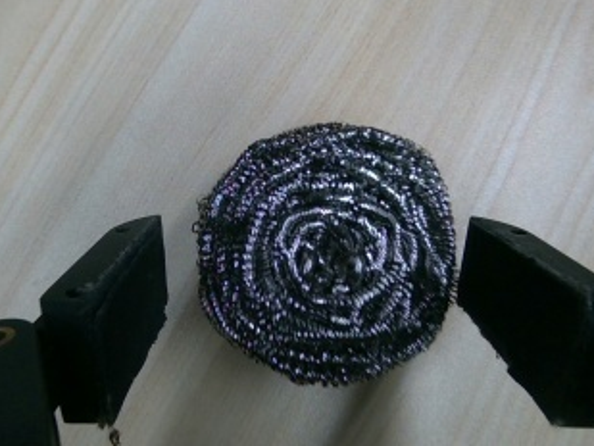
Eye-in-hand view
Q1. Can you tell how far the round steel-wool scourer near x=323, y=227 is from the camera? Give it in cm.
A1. 8.5 cm

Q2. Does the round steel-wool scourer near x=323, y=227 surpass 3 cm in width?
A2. yes

